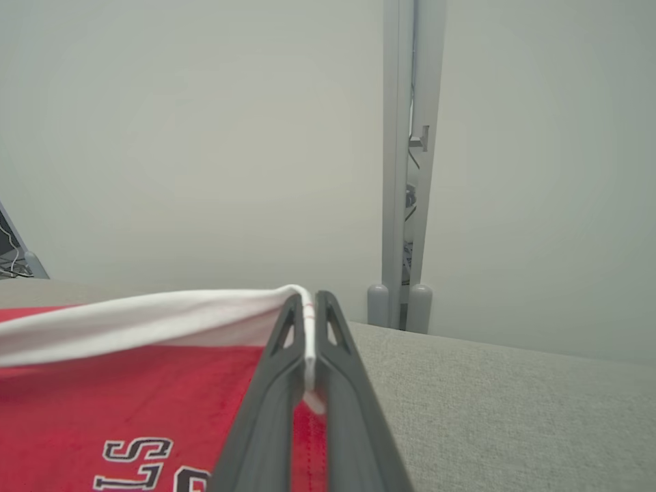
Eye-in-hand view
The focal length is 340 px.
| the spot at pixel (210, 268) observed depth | 0.70 meters. |
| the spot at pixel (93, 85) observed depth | 0.58 meters. |
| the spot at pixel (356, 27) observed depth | 0.45 meters. |
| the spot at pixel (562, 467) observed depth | 0.19 meters. |
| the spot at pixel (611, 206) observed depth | 0.46 meters. |
